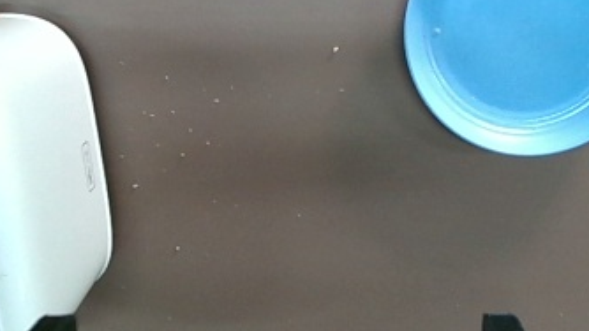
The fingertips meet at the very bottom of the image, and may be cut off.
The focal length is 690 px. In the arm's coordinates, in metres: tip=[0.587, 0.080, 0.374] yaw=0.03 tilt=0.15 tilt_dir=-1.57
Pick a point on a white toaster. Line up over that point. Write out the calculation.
White toaster: pixel (4, 136)
Where the gripper would land: (313, 33)
Error right in the picture ≈ -0.177 m
Error up in the picture ≈ -0.029 m
Picture right, in the arm's axes = (cos(yaw), sin(yaw)) = (cos(0.03), sin(0.03)) = (1.000, 0.030)
Picture up, in the arm's axes = (-sin(yaw), cos(yaw)) = (-0.030, 1.000)
Move = error right · picture right + error up · picture up = -0.177 · (1.000, 0.030) + (-0.029) · (-0.030, 1.000) = (-0.176, -0.034) m
New position = tip + move = (0.587, 0.080) + (-0.176, -0.034) = (0.411, 0.046) m
Distance to move = √((-0.176)² + (-0.034)²) = 0.179 m
Lined up to begin with (within 0.02 m)? 0.179 ≥ 0.02, so no
